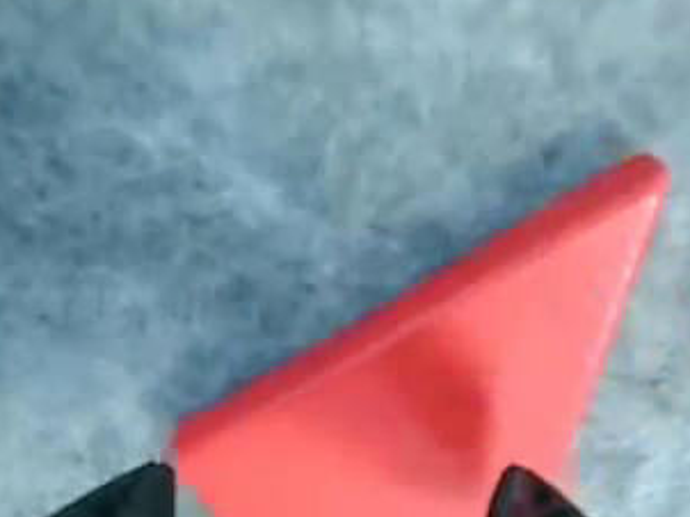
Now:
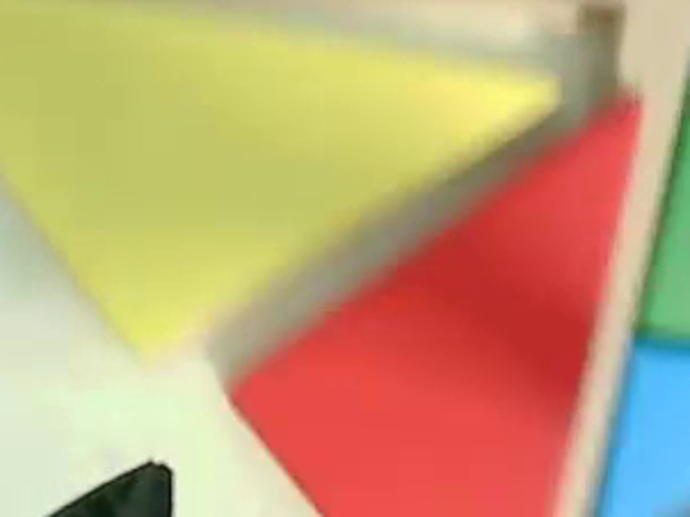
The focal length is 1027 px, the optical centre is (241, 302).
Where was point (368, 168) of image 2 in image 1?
out of view
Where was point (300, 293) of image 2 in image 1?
out of view
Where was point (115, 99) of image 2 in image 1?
out of view
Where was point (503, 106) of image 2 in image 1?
out of view
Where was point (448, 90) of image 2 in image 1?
out of view
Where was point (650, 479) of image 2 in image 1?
out of view
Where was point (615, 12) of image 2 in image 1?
out of view
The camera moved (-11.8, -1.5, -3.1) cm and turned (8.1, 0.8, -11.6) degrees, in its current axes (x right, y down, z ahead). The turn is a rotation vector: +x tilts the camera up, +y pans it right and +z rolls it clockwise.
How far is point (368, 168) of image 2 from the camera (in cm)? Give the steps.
In image 1: out of view, so can't triangulate
Depth ≈ 13.8 cm
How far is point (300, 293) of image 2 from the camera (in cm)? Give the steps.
In image 1: out of view, so can't triangulate
Depth ≈ 14.9 cm
